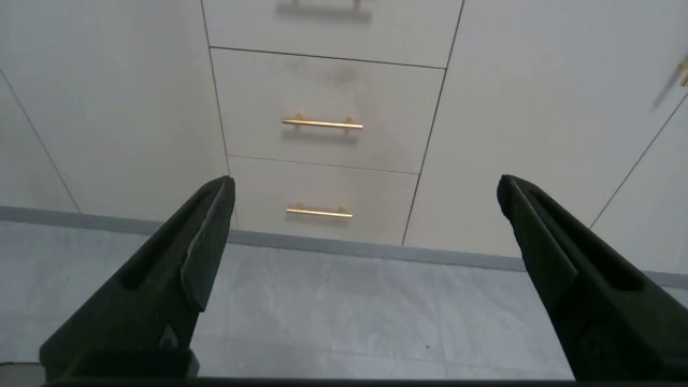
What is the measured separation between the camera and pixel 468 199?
764 millimetres

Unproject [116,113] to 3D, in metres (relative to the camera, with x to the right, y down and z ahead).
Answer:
(-0.446, -0.163, 0.691)

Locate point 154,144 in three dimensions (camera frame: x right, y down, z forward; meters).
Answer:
(-0.392, -0.106, 0.730)

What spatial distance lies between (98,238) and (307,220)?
0.632m

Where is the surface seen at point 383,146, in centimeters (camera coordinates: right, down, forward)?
(8.0, -9.5, 68.8)

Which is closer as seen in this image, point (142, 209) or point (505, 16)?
point (505, 16)

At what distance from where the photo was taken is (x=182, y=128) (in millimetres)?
696

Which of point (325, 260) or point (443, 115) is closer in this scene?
point (443, 115)

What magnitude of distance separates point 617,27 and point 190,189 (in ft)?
2.802

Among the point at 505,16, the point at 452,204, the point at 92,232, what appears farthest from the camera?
the point at 92,232

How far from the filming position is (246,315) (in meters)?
0.817

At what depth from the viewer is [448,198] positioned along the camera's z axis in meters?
0.763

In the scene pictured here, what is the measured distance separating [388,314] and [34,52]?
2.881 ft

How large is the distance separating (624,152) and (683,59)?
18.0 centimetres

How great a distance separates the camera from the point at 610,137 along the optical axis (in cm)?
65.9

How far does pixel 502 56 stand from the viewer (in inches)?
22.45

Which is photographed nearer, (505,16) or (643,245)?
(505,16)

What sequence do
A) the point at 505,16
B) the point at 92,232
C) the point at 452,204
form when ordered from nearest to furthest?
the point at 505,16 → the point at 452,204 → the point at 92,232

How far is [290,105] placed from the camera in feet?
2.122

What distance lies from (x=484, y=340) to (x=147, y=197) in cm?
86.0

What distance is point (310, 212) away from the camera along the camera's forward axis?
2.576ft

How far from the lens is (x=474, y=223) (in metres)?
0.810

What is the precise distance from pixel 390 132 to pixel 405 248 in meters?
0.367
